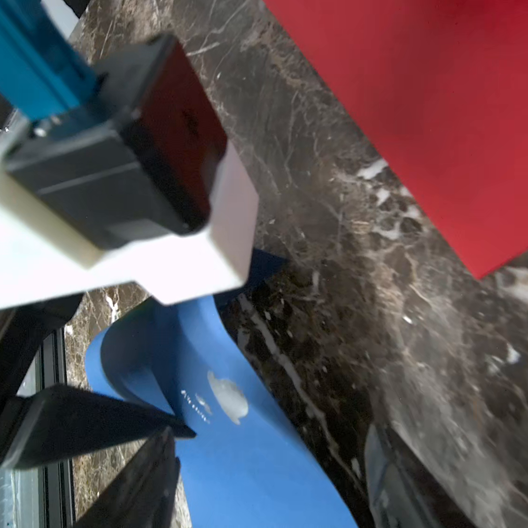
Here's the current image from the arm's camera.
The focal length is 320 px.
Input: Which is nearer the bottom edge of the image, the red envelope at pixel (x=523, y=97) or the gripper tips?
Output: The gripper tips are nearer the bottom of the image than the red envelope at pixel (x=523, y=97).
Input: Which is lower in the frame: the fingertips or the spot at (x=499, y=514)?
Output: In the frame, the spot at (x=499, y=514) appears lower than the fingertips.
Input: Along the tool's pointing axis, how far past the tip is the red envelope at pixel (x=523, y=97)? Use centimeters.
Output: The forward offset of the red envelope at pixel (x=523, y=97) from the gripper's fingertips along the gripper's pointing direction is 7.2 cm.
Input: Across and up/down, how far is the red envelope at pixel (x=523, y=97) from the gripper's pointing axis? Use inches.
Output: To center the red envelope at pixel (x=523, y=97) on the tool axis, the gripper moves 3.8 in right and 3.4 in up.
